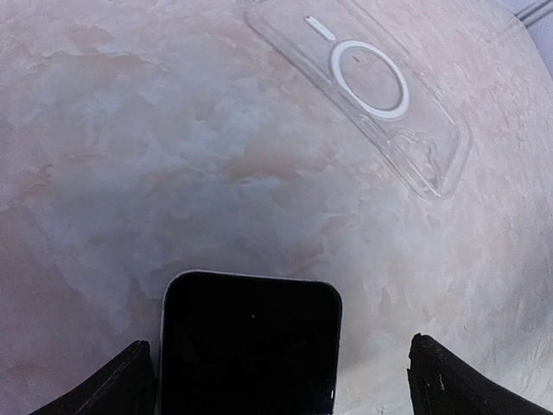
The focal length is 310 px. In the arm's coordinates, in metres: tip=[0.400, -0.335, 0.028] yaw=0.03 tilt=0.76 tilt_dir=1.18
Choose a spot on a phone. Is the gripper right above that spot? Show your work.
Phone: pixel (251, 343)
Where the gripper would land: (268, 350)
Offset right in the image ~ -0.007 m
Offset up in the image ~ 0.003 m
Image right, in the arm's axes = (cos(yaw), sin(yaw)) = (cos(0.03), sin(0.03)) = (1.000, 0.030)
Image up, in the arm's axes = (-sin(yaw), cos(yaw)) = (-0.030, 1.000)
Move = offset right * image right + offset up * image up = -0.007 * (1.000, 0.030) + 0.003 * (-0.030, 1.000) = (-0.007, 0.003) m
New position = tip + move = (0.400, -0.335) + (-0.007, 0.003) = (0.393, -0.332) m
Distance to move = sqrt((-0.007)**2 + 0.003**2) = 0.008 m
Lined up (within 0.02 m)? 0.008 < 0.02, so yes
